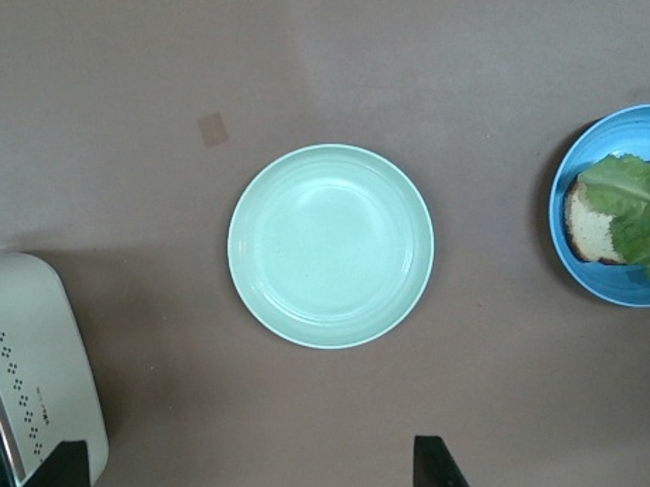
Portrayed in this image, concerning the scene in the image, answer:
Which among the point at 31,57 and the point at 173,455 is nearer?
the point at 31,57

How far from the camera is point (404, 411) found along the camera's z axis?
0.577m

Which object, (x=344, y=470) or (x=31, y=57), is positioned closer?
(x=31, y=57)

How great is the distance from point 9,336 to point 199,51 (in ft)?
1.017

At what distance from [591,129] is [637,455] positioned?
13.76 inches

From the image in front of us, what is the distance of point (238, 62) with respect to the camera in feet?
1.733

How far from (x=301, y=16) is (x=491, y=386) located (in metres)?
0.421

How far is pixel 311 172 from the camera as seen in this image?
53.3 centimetres

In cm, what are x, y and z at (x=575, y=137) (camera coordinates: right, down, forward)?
(24.9, -10.6, 56.1)

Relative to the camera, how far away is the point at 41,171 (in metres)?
0.524

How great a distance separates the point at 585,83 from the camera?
55.6cm

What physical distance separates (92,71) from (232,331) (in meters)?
0.292

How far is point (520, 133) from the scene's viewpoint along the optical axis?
1.824 feet

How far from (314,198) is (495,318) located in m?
0.224

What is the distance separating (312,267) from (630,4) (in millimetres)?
404

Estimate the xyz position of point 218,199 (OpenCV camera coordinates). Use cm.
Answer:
(-10.7, -4.4, 54.0)

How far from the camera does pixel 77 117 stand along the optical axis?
0.521m

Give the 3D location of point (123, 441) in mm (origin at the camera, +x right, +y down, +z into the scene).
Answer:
(-211, 207, 558)

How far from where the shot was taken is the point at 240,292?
526 mm

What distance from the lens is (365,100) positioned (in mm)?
541
